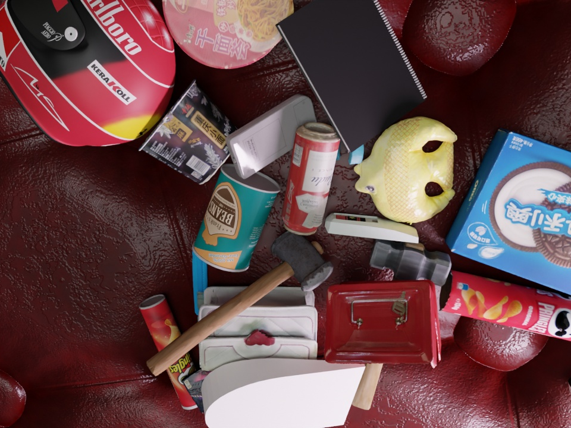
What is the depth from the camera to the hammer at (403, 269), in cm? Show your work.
Edge pixels: (390, 241), (369, 409)
Physical size across the line of sight ≈ 28.5 cm
Size in the image = √((390 − 369)² + (409 − 241)²) = 169 px
Focal length ≈ 550 px
Distance from the camera = focal length × physical size / size in the image = 550 × 28.5 / 169 = 92.8 cm
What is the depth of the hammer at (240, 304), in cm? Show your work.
Edge pixels: (146, 362), (325, 261)
Physical size across the line of sight ≈ 32.1 cm
Size in the image = √((325 − 146)² + (362 − 261)²) = 206 px
Distance from the camera = focal length × physical size / size in the image = 550 × 32.1 / 206 = 85.7 cm
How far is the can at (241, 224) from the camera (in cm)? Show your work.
Edge pixels: (256, 172), (221, 270)
Physical size across the line of sight ≈ 16.6 cm
Size in the image = √((256 − 221)² + (270 − 172)²) = 104 px
Distance from the camera = focal length × physical size / size in the image = 550 × 16.6 / 104 = 87.8 cm
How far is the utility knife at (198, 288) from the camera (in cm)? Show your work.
Edge pixels: (198, 257), (198, 317)
Physical size across the line of sight ≈ 10.8 cm
Size in the image = 317 − 257 = 60 px
Distance from the camera = focal length × physical size / size in the image = 550 × 10.8 / 60 = 99.0 cm
